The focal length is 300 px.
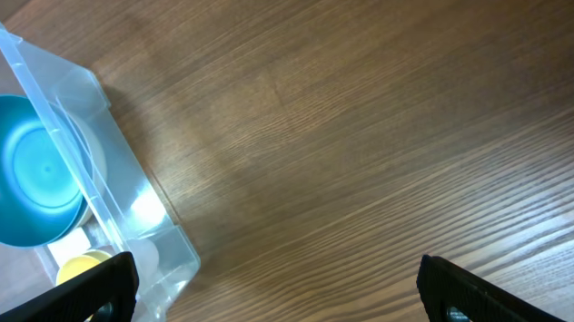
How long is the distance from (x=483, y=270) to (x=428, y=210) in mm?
97

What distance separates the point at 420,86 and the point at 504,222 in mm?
192

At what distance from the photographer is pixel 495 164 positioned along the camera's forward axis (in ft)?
1.150

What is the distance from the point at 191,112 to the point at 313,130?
6.84 inches

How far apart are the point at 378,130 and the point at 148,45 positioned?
0.342 meters

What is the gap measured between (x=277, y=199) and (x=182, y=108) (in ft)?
0.609

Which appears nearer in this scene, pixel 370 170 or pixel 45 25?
pixel 370 170

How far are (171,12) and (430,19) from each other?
344 millimetres

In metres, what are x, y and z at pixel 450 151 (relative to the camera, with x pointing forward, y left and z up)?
(0.358, -0.199, 0.011)

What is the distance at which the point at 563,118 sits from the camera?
0.337m

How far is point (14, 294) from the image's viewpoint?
18.72 inches

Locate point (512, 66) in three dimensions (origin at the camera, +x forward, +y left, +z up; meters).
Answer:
(0.343, -0.265, 0.111)

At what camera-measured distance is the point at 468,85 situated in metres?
0.352

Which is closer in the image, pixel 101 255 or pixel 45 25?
pixel 101 255

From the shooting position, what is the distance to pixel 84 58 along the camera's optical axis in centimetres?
43.6

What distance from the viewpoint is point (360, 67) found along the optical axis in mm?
372

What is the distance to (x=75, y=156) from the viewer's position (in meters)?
0.307

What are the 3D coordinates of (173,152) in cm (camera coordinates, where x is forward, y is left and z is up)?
(41.9, 16.3, 1.2)

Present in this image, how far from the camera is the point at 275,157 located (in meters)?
0.394

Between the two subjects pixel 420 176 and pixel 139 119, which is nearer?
pixel 420 176

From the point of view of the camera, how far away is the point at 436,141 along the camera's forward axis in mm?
360
